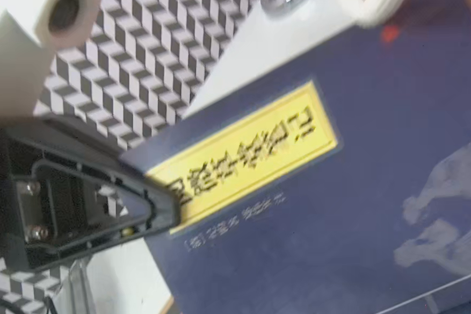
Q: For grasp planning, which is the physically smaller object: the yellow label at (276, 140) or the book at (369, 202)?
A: the yellow label
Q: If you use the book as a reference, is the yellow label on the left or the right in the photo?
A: left
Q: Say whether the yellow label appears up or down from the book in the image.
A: up
